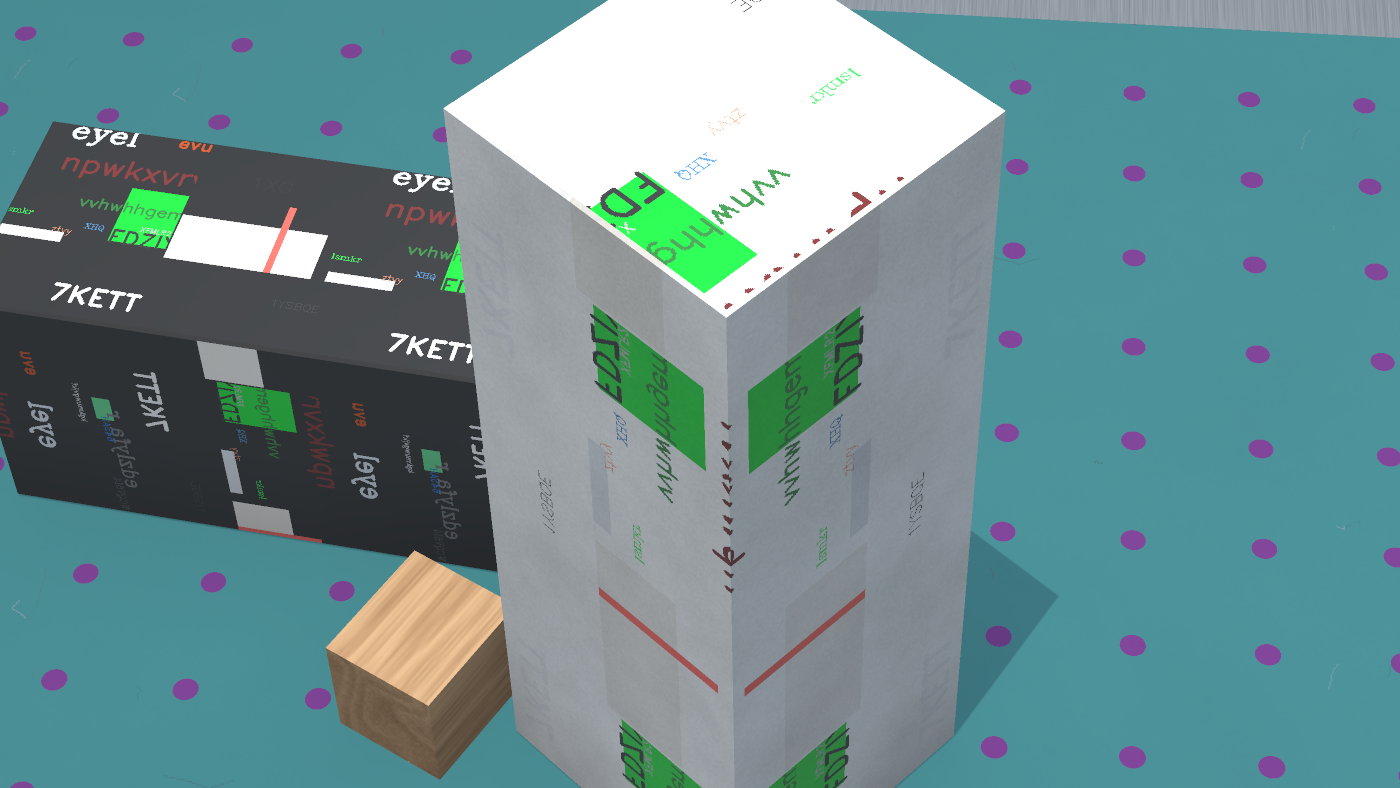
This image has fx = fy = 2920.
depth of the box located at (242, 344)
(Unit: cm)
Approx. 69.0 centimeters.
How far back from the lens is the block located at (422, 665), in cm?
Approx. 68.1 centimeters.
If you measured straight from the block located at (422, 665) to the point at (297, 321) with a ruler, what would you get, in cm?
Approx. 8.7 centimeters.
ok so the point at (1278, 640) and the point at (677, 120), which one is further away from the camera in this shot
The point at (1278, 640).
Depth estimate for the point at (188, 414), please. (Unit: cm)
Approx. 71.4 centimeters.
Distance of the point at (494, 355) from the lens, in cm?
Approx. 59.3 centimeters.
Order the point at (867, 8) and the point at (297, 321) by distance to the camera: which is closest?
The point at (297, 321).
